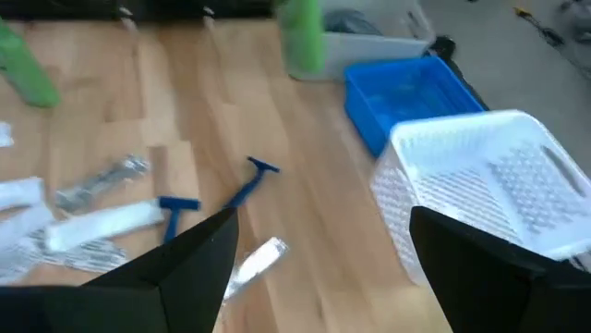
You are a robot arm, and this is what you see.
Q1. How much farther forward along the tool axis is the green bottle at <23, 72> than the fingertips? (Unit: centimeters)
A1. 20.0 cm along the approach axis.

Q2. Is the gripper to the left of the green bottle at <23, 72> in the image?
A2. No.

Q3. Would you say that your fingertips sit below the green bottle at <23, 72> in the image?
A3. Yes.

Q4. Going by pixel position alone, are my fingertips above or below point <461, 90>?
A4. The fingertips appear below point <461, 90> in the image.

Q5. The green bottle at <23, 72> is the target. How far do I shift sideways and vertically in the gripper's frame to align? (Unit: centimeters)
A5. Move 27.7 cm left and 4.0 cm up.

